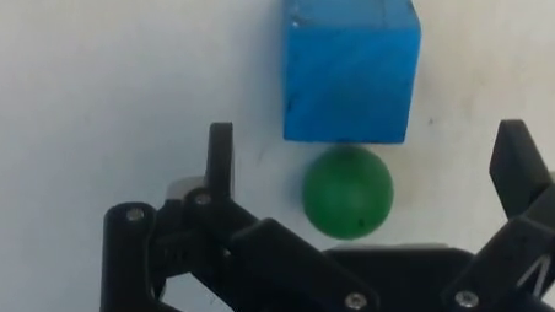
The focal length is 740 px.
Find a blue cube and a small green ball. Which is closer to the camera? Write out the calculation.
Blue cube: pixel (350, 60), depth ≈ 27.3 cm
Small green ball: pixel (348, 191), depth ≈ 33.2 cm
Comparison: 27.3 < 33.2
Closer to the camera: blue cube
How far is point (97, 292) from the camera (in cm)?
42.0
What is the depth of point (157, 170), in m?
0.37
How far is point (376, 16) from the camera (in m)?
0.27
